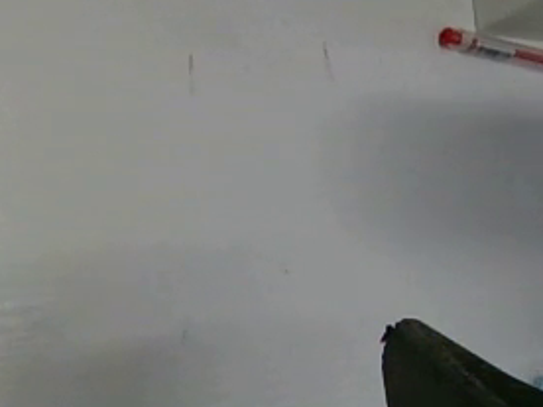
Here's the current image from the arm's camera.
1. How far into the scene is the spot at (498, 360), counting from the camera?
The spot at (498, 360) sits about 35.5 centimetres away.
2. Checking: how far is the spot at (140, 378) from my camera right now?
Looks like 28.0 centimetres.
3. What's the depth of the spot at (384, 400) in this frame?
I'd say 32.5 centimetres.
4. Estimate the extra distance from the camera to the spot at (376, 402) compared with the spot at (4, 164).
Around 5.1 centimetres deeper.
5. In this picture, how far from the camera is the spot at (85, 142)?
The depth is 28.7 centimetres.
6. Would you say the spot at (250, 40) lies more than 70 centimetres from where the camera is? Return a boolean.
False
7. distance the spot at (140, 378) and the spot at (4, 164)
Around 9.3 centimetres, point to point.
8. Using depth, how far is the spot at (384, 400) from the spot at (85, 142)?
It comes to 16.2 centimetres.
